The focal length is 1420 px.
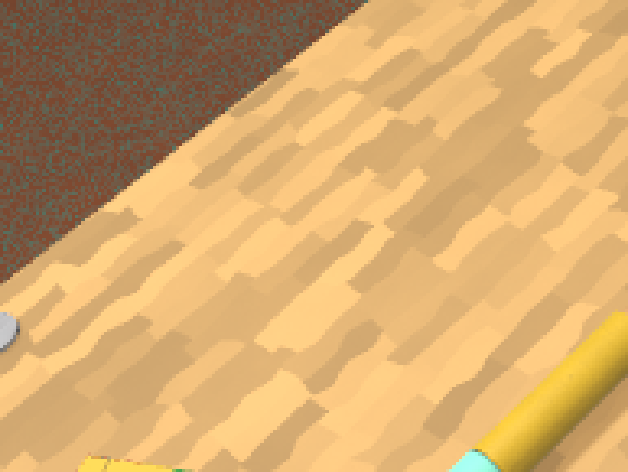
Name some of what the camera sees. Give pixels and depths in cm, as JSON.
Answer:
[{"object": "marker", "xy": [564, 398], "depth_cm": 40.2}]

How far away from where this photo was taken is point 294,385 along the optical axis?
458 mm

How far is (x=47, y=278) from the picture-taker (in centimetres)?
53.0

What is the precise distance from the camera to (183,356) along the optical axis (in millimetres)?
482

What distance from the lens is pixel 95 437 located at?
0.47 metres

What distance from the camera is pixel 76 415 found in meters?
0.48

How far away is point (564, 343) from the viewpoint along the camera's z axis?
0.44 m

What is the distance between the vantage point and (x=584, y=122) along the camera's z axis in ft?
1.66

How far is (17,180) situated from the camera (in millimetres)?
1832
